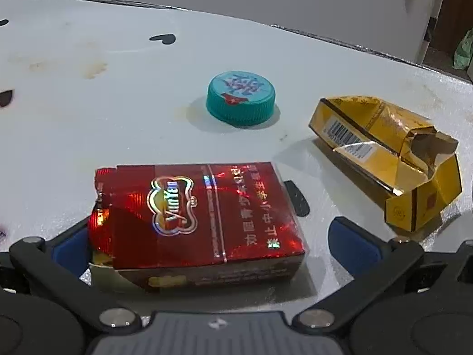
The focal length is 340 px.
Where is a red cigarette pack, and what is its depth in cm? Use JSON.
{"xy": [197, 220], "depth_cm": 13.1}
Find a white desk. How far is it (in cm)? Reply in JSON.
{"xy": [36, 127], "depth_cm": 21.5}
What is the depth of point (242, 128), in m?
0.23
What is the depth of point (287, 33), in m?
0.37
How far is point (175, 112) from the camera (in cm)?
23.8
